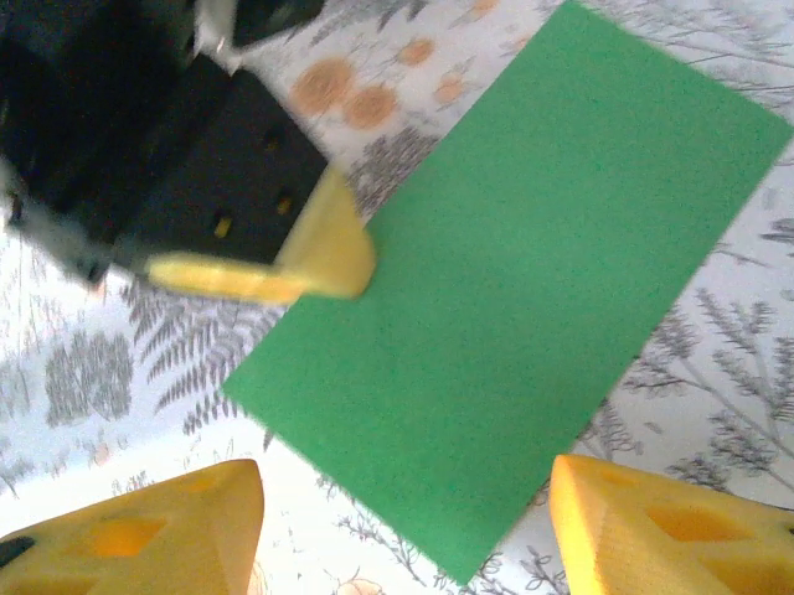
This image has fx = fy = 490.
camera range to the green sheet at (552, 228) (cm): 17
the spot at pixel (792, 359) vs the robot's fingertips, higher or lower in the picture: higher
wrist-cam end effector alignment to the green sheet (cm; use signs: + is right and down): [5, -2]
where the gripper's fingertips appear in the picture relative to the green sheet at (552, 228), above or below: below
